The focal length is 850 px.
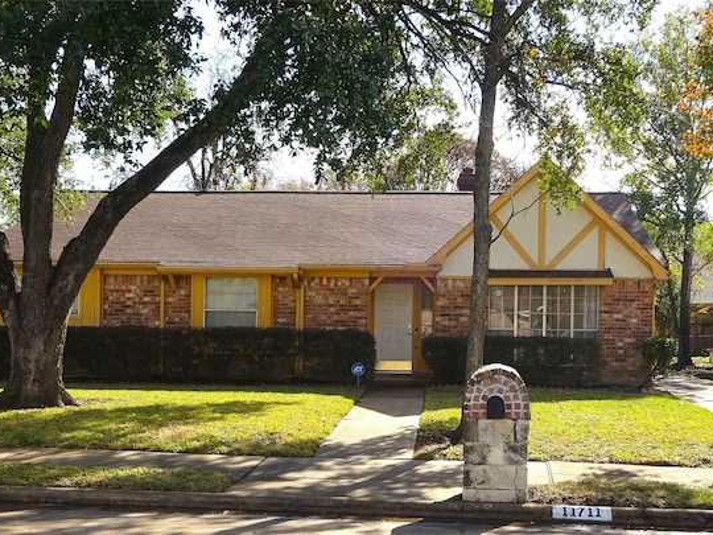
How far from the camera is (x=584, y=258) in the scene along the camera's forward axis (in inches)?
733

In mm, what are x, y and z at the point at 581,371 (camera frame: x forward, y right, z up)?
(18266, 4826, -2237)

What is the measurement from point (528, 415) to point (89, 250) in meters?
7.67

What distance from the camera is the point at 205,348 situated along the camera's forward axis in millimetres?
18784

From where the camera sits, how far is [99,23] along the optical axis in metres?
10.0

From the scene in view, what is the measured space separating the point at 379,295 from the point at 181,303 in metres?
4.73

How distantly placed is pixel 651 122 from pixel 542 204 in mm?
9164

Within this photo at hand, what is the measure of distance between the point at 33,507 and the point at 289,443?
3578 millimetres

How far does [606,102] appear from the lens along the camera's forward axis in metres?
11.9

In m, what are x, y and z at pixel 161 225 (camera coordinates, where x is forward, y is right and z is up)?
(21.61, -4.99, 1.08)

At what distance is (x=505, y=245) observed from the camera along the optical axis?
742 inches

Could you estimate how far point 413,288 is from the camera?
66.6 feet

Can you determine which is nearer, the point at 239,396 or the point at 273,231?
the point at 239,396

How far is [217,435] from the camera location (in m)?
11.1

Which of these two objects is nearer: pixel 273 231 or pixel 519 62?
pixel 519 62

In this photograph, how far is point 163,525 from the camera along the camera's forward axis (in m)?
7.41

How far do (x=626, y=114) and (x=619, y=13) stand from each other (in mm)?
1418

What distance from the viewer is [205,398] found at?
15248 mm

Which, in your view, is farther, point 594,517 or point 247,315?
point 247,315

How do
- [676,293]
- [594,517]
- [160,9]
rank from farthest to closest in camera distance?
[676,293] → [160,9] → [594,517]

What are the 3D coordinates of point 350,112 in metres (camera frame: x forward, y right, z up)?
(10.91, -0.08, 1.99)

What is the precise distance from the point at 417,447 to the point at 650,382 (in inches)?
370

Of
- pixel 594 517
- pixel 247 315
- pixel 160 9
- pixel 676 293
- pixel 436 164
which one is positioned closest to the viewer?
pixel 594 517
